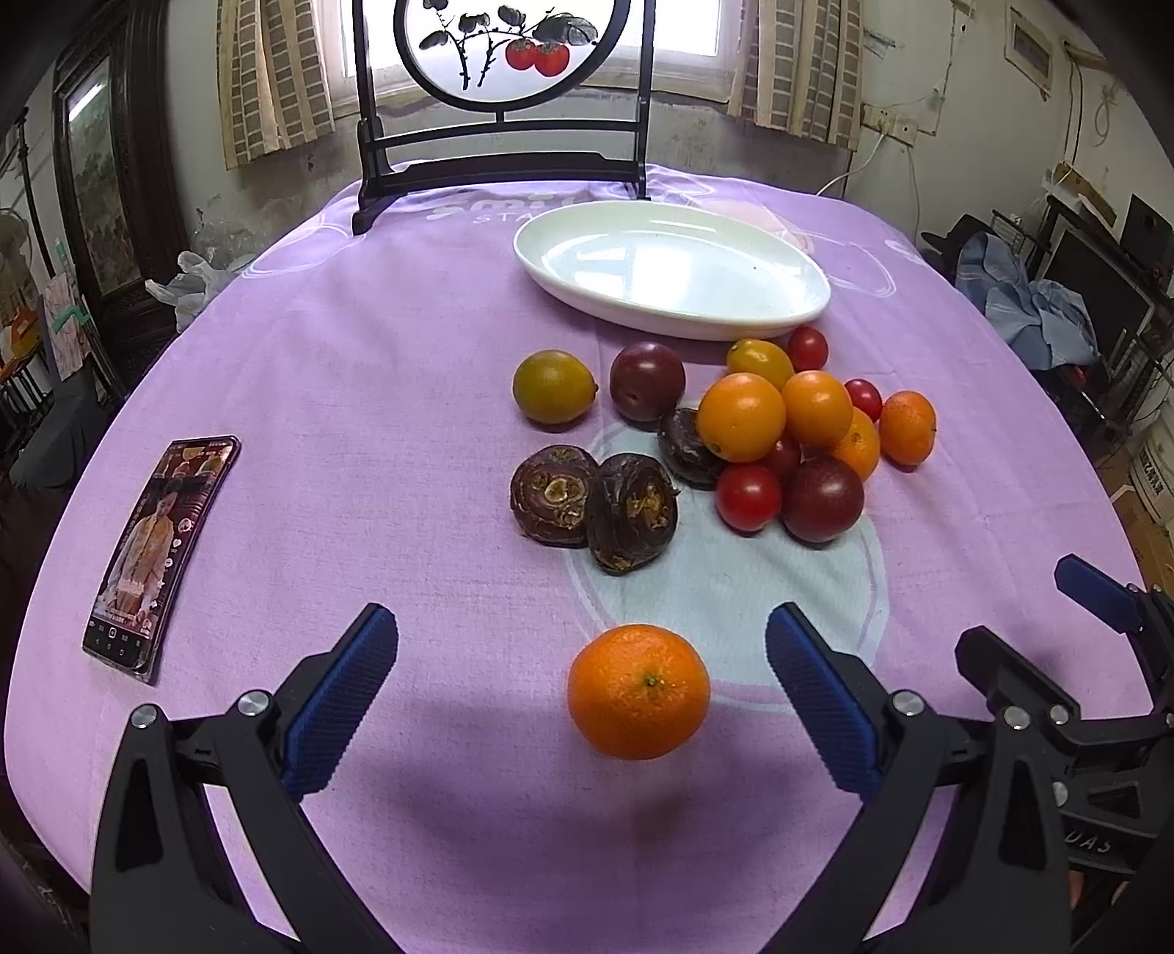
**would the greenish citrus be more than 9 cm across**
No

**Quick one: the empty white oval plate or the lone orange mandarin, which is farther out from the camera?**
The empty white oval plate

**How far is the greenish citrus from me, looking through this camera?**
21.7 cm

